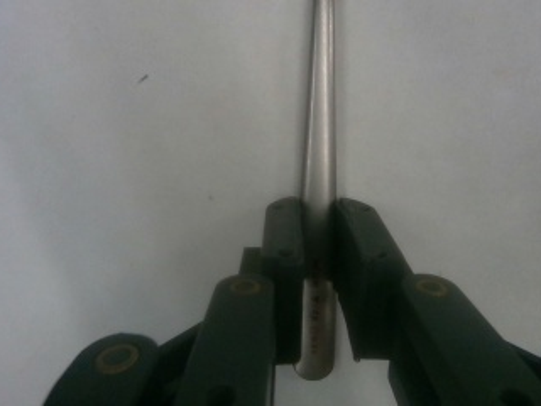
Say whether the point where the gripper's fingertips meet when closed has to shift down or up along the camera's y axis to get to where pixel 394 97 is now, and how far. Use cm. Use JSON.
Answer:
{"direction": "up", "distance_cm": 3.7}

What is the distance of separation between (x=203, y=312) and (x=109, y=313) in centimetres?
3.0

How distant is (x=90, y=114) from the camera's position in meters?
0.111

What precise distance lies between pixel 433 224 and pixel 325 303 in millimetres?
42

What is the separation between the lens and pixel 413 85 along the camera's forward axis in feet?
0.337

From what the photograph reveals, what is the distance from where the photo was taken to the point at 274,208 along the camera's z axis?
0.301ft

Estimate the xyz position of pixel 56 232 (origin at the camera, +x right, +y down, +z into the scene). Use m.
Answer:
(-0.066, 0.009, 0.115)

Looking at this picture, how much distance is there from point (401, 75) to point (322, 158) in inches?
1.33

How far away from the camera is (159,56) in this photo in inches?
4.22

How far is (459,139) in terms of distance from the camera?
104 mm

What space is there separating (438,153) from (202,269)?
7.8cm

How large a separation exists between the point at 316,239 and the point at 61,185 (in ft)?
0.261

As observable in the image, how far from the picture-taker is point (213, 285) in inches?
4.48

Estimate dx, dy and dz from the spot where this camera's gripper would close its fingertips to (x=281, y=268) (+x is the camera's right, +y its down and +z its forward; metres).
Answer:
(-0.011, 0.006, -0.043)

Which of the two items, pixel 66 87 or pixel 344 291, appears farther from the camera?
pixel 66 87

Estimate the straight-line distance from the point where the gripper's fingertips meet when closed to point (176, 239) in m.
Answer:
0.042

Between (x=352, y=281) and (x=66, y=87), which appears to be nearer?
(x=352, y=281)

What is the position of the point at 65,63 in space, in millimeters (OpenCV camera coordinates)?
(-60, -41, 110)

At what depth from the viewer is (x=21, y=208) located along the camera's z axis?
11.6 centimetres

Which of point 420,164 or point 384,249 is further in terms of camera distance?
point 420,164

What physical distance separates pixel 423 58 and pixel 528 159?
0.139ft

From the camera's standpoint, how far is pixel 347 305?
0.078 m

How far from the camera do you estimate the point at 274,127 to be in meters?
0.107

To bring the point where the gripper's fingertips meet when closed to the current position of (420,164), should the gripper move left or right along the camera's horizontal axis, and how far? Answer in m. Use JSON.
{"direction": "right", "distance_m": 0.030}

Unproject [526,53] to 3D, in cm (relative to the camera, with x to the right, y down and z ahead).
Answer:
(7.2, -4.2, 9.9)
